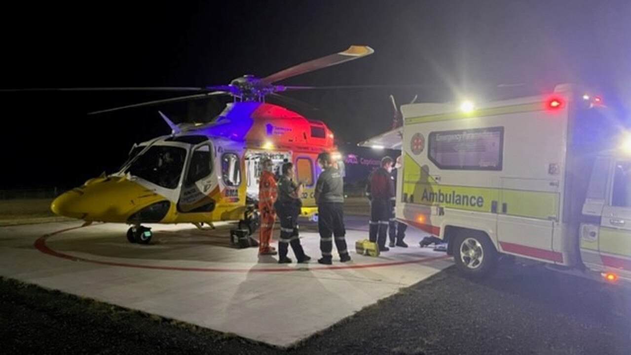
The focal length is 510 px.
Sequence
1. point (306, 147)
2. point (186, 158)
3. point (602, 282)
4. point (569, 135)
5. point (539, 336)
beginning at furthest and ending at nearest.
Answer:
point (306, 147) > point (186, 158) > point (602, 282) > point (569, 135) > point (539, 336)

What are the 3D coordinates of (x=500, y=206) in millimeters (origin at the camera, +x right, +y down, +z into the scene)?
(2547, 394, 7027)

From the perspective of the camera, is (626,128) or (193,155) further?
(193,155)

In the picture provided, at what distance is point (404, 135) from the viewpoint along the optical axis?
28.7 ft

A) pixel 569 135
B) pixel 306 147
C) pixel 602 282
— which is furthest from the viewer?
pixel 306 147

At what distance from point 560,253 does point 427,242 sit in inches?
135

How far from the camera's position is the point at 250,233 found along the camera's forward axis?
35.9ft

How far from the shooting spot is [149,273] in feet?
25.0

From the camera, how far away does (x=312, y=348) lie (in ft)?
15.2

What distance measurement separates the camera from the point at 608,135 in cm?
676

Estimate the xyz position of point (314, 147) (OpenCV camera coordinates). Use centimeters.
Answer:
(-2, -75, 1293)

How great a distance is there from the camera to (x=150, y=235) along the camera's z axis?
10414mm

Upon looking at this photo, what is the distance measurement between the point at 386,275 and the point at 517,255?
6.11 feet

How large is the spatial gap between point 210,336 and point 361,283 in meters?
2.69

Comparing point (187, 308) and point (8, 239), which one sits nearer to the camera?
point (187, 308)

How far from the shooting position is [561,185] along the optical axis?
6289mm

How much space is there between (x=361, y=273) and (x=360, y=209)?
13.6 meters

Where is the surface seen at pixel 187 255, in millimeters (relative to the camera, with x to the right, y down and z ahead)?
(-2301, 1404, 9195)

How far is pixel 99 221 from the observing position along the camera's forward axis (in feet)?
31.0

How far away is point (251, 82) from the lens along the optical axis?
11.6 m

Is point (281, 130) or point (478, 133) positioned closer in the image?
point (478, 133)

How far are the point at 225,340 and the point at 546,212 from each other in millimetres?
4250

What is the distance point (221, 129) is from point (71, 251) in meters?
3.84
